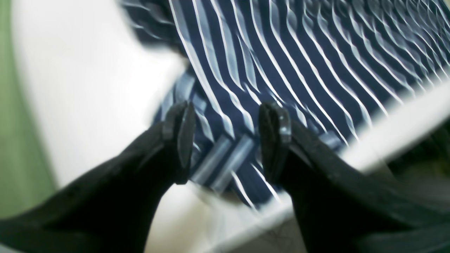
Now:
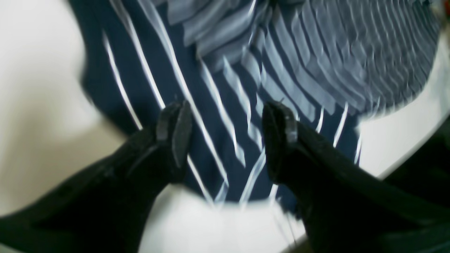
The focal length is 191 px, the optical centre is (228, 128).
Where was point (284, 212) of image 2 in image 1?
hidden
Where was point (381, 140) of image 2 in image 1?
[402, 104]
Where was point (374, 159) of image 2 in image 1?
[395, 122]
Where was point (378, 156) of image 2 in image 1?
[399, 120]
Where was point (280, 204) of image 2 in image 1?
hidden
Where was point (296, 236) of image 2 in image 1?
hidden
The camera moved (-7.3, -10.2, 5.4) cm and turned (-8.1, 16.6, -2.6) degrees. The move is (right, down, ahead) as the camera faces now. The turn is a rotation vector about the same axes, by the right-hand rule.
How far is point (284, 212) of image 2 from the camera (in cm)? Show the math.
Same point in image 1: hidden, so can't triangulate
Estimated depth ≈ 23.8 cm
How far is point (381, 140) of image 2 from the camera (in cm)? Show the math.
Same point in image 1: (402, 104)
Lens distortion: small
Corrected for the turn = (402, 104) rotated by (8.1, -16.6, 2.6) degrees = (324, 88)
Disparity in x = 324 - 381 = -57 px
Pixels from centre = 324 - 228 = 96 px
Depth = (focal length * move right - pixels from centre * move ahead) / disparity = (191 * (-7.3) - 96 * 5.4) / (-57) = (-1394.3 - 518.4) / (-57) = -1912.7 / (-57) = 33.6 cm
